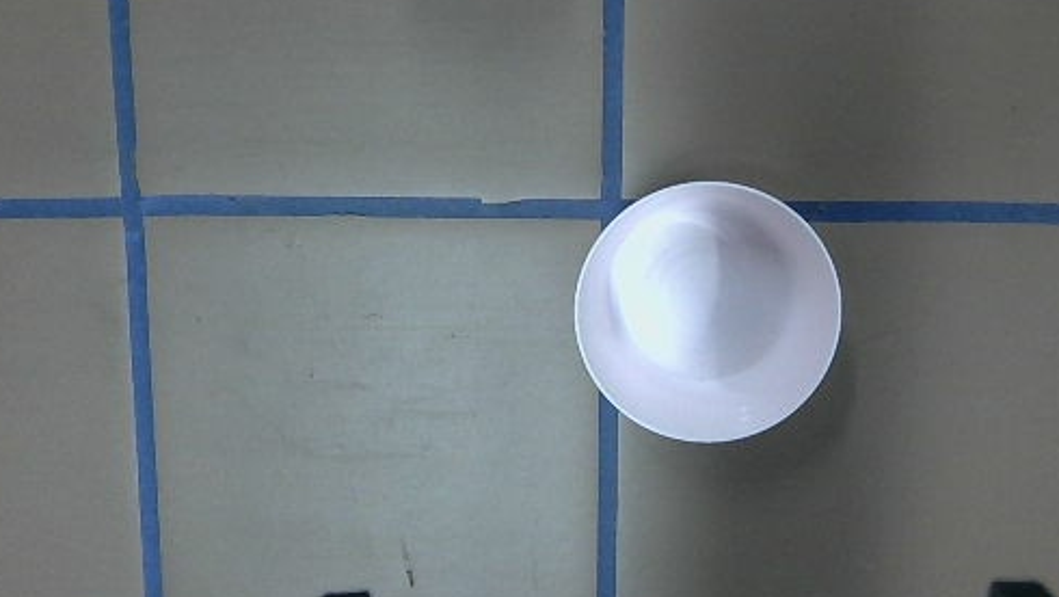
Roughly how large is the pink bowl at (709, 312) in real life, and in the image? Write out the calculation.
Actual size: about 12.2 cm
Opposite edges: (575, 312), (841, 312)
Apparent size = 841 - 575 = 266 px
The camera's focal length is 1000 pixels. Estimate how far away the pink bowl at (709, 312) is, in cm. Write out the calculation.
Distance = focal length * actual size / apparent size = 1000 * 12.2 / 266 = 45.9 cm
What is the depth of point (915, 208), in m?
0.480
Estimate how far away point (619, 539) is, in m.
0.511
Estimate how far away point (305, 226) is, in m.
0.496
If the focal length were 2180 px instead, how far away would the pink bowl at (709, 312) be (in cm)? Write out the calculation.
Distance = focal length * actual size / apparent size = 2180 * 12.2 / 266 = 100.0 cm
